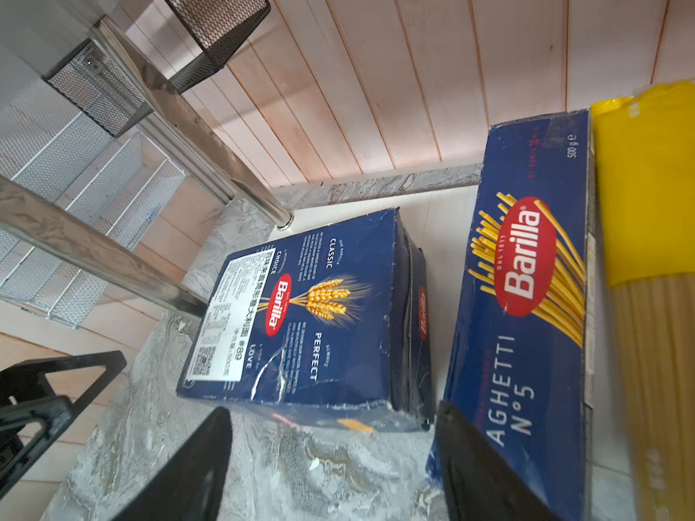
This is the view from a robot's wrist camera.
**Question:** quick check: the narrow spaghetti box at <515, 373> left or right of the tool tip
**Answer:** right

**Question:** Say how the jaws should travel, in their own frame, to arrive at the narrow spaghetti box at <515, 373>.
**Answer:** right: 10.1 cm, then down: 3.5 cm, then forward: 4.9 cm

